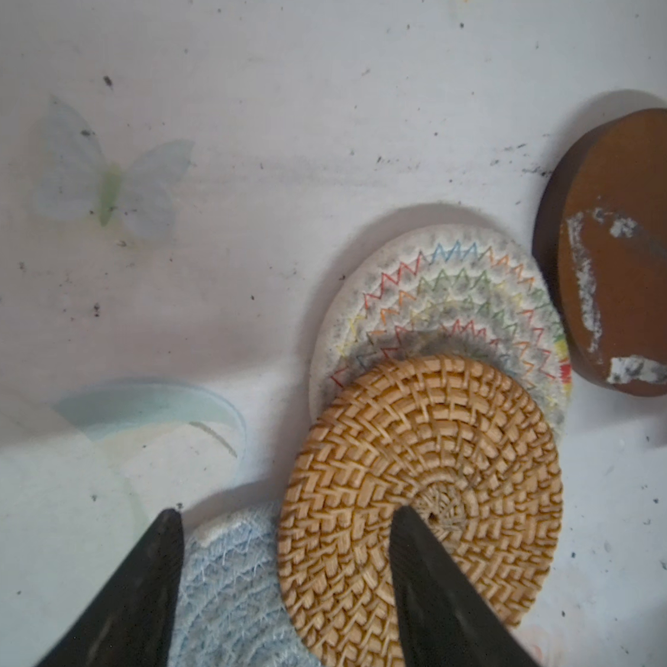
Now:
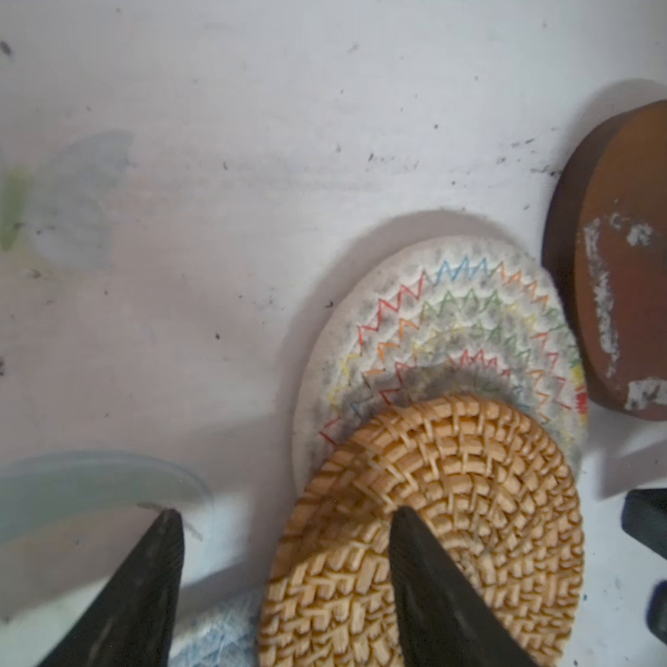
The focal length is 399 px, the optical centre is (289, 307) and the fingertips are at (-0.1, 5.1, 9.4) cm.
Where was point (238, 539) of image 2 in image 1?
[263, 459]
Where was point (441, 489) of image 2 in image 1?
[430, 430]
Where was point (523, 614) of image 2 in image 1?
[503, 547]
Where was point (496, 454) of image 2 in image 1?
[480, 406]
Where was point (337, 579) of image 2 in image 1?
[342, 492]
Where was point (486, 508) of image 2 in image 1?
[470, 451]
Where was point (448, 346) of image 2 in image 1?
[441, 316]
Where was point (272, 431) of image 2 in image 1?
[293, 374]
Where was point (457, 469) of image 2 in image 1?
[444, 415]
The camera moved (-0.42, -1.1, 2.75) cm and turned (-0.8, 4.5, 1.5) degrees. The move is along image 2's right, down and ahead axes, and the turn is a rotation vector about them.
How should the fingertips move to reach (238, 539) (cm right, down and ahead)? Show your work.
Same point in image 1: (263, 459)
Lens distortion: small
With the camera's turn undone = (263, 459) rotated by (0.8, -4.5, -1.5) degrees = (235, 455)
Parallax in y = 455 - 539 = -84 px
Pixels from centre = 455 - 307 = 148 px
Depth = (focal length * move down - pixels from centre * move ahead) / parallax = (399 * (-1.1) - 148 * 2.75) / (-84) = (-438.9 - 407) / (-84) = -845.9 / (-84) = 10.1 cm
Right of the camera ≈ -1.3 cm
Down from the camera ≈ 5.5 cm
From the fingertips = (right, down, depth) - fingertips = (-1.3, 5.5, 10.1) - (-0.1, 5.1, 9.4) = (-1.2, 0.4, 0.7) cm
Between the fingers? yes
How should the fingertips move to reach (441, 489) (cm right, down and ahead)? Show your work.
Same point in image 1: (430, 430)
Lens distortion: small
With the camera's turn undone = (430, 430) rotated by (0.8, -4.5, -1.5) degrees = (398, 418)
Parallax in y = 418 - 489 = -71 px
Pixels from centre = 418 - 307 = 111 px
Depth = (focal length * move down - pixels from centre * move ahead) / parallax = (399 * (-1.1) - 111 * 2.75) / (-71) = (-438.9 - 305.25) / (-71) = -744.15 / (-71) = 10.5 cm
Right of the camera ≈ 4.0 cm
Down from the camera ≈ 4.5 cm
From the fingertips = (right, down, depth) - fingertips = (4.0, 4.5, 10.5) - (-0.1, 5.1, 9.4) = (4.1, -0.6, 1.1) cm
Between the fingers? maybe
